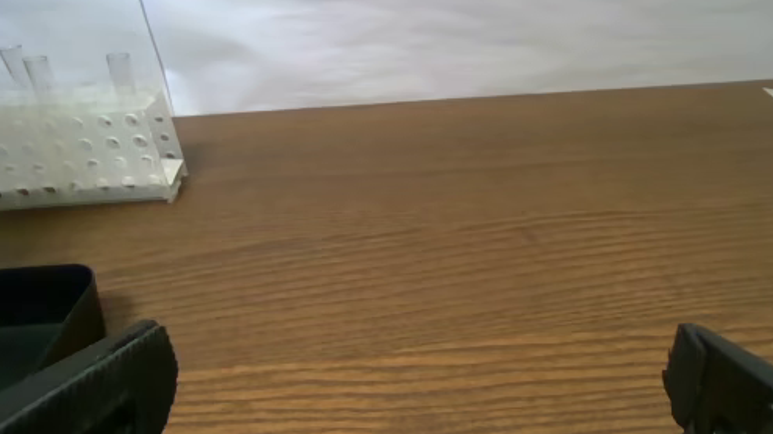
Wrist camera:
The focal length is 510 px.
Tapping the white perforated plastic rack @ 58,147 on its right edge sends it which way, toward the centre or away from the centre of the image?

away from the centre

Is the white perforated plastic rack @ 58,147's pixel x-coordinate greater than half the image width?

no

